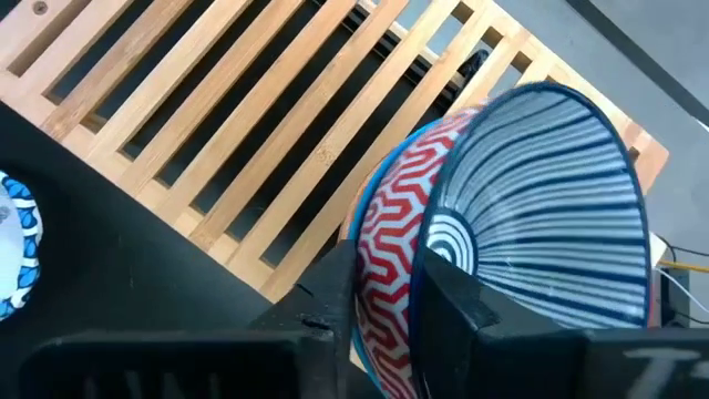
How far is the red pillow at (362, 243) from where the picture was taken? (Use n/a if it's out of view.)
n/a
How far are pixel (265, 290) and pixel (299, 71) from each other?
I'd say 142 mm.
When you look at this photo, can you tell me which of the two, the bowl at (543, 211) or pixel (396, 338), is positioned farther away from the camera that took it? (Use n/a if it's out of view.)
The farther one is the bowl at (543, 211).
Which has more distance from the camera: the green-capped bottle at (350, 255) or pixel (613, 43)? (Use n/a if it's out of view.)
n/a
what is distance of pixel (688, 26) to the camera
Its depth is about 1456 mm.
